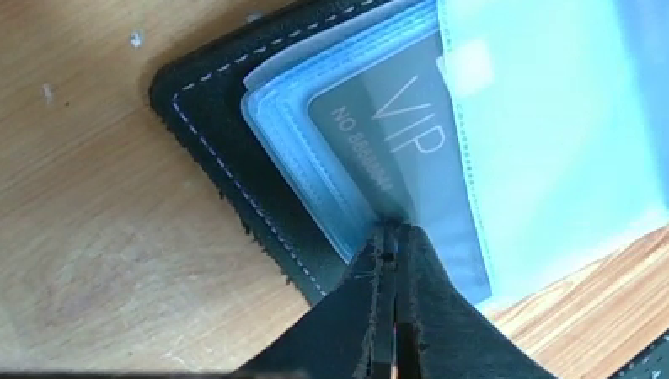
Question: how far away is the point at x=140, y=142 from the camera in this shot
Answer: Approx. 11.9 cm.

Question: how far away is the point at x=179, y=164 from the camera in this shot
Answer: Approx. 12.5 cm.

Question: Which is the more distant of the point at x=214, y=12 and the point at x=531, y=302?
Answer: The point at x=531, y=302.

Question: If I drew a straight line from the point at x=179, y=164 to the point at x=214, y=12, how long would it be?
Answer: Approx. 2.7 cm.

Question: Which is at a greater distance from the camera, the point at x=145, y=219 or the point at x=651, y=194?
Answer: The point at x=651, y=194.

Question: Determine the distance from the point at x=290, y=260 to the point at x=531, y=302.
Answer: Approx. 9.4 cm.

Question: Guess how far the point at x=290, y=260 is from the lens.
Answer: Approx. 14.1 cm.

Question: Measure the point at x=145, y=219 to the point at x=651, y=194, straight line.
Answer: Approx. 10.3 cm.

